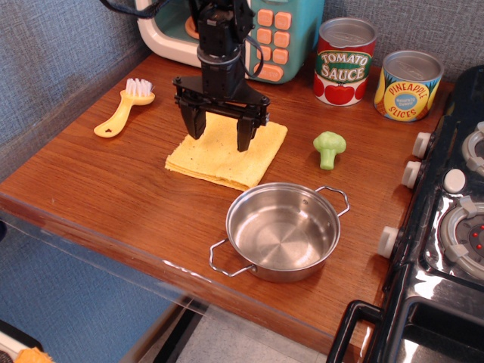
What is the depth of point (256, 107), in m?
0.456
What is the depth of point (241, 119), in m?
0.454
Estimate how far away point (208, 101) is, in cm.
47.2
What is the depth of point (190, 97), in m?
0.471
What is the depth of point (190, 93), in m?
0.470
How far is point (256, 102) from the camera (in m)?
0.444
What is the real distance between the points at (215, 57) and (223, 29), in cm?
3.0
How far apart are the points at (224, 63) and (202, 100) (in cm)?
7.0
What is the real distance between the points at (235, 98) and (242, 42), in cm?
5.7
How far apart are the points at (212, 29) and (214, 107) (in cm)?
9.3
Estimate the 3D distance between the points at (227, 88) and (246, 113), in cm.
3.2
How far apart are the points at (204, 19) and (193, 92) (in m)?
0.095
